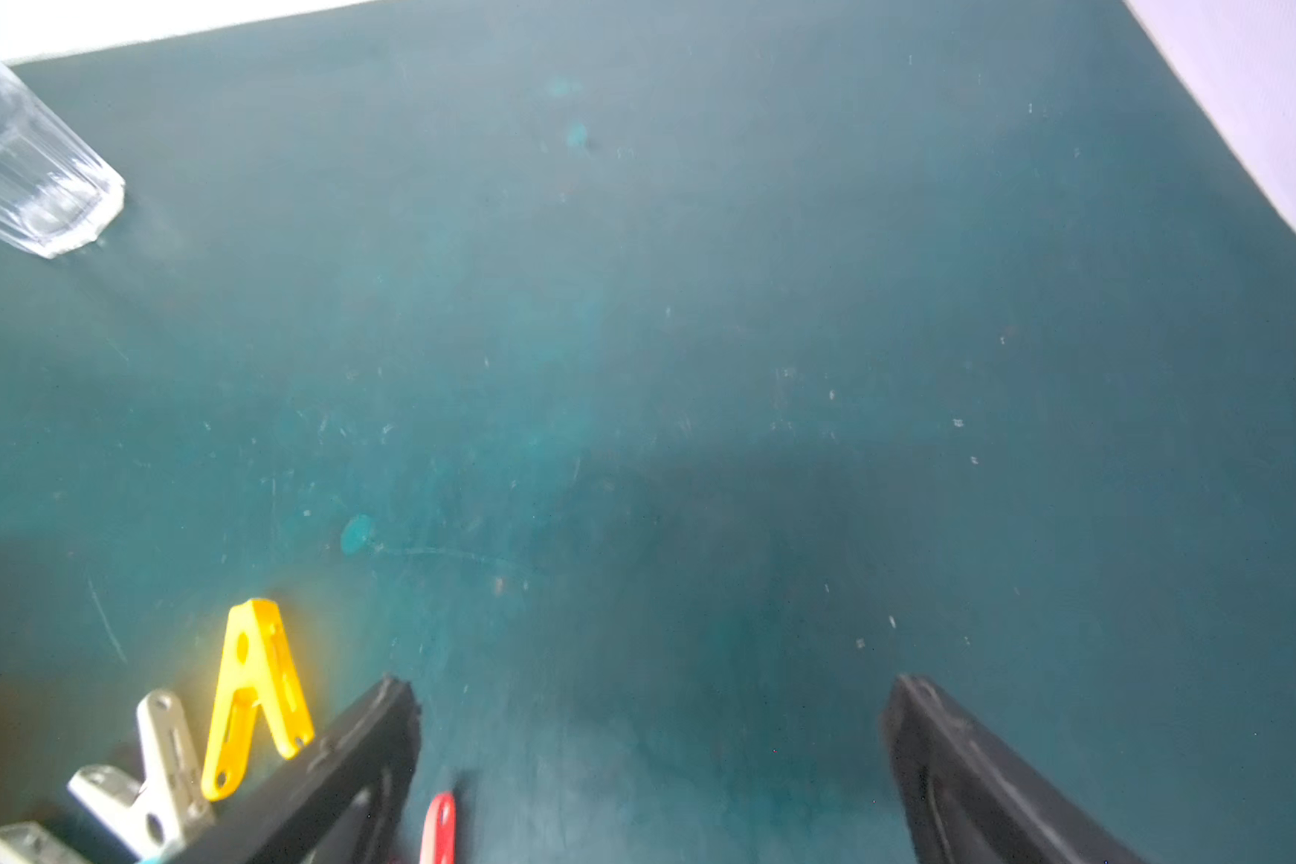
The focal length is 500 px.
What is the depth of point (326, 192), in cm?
29.6
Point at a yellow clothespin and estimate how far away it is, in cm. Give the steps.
Position in the image: (257, 682)
Edges: (215, 696), (307, 711)
Apparent size = √((307 − 215)² + (711 − 696)²) = 93 px
Real size ≈ 3.1 cm
Distance = focal length × real size ÷ apparent size = 500 × 3.1 ÷ 93 = 16.7 cm
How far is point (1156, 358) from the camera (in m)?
0.191
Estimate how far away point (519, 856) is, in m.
0.151
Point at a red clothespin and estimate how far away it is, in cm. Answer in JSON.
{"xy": [436, 855], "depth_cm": 15.2}
